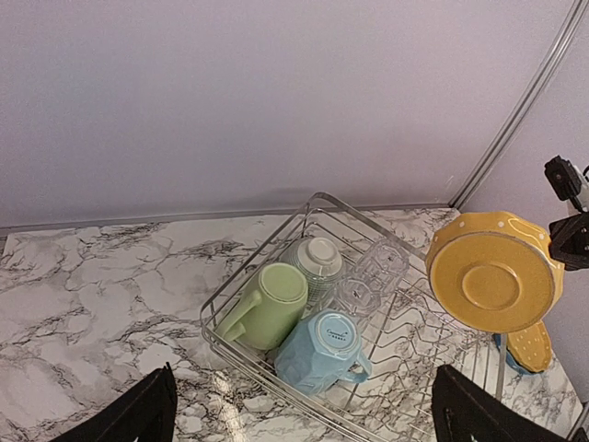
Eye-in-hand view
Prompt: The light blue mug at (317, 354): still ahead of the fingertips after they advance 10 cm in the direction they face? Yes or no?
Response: yes

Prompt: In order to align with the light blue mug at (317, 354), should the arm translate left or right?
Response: right

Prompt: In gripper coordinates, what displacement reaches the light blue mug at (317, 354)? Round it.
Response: right 1 in, down 6 in and forward 6 in

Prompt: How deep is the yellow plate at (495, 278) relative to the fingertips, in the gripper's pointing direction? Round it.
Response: 8 in

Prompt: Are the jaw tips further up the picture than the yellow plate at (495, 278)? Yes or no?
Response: no

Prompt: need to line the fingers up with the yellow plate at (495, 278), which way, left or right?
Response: right

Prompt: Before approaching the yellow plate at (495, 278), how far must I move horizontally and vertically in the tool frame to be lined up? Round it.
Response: right 9 in and down 4 in

